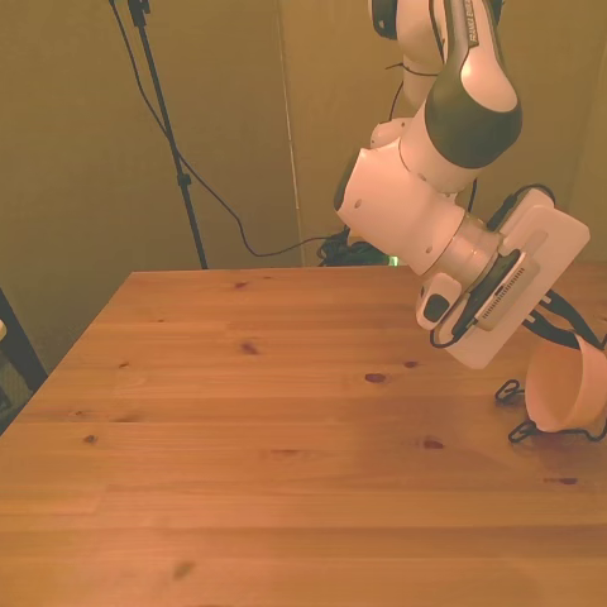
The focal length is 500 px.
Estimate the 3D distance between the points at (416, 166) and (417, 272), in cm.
11.4
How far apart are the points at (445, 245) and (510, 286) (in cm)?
8.5
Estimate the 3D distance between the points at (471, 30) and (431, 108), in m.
0.11
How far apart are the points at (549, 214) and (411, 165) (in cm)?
15.3
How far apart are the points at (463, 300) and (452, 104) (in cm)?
19.9
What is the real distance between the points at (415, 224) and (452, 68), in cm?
15.3
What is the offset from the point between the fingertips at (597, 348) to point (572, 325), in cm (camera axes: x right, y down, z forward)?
-3.6, -2.7, -1.6
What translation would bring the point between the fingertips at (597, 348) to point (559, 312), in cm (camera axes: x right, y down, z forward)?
-5.1, -4.1, -1.8
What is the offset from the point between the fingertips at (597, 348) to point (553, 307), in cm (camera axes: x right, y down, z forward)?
-5.8, -4.6, -1.9
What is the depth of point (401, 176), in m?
0.52
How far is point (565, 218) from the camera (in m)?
0.51
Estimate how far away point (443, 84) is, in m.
0.48
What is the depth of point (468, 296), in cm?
54.8
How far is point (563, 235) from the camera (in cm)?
51.9
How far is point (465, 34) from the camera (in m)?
0.52
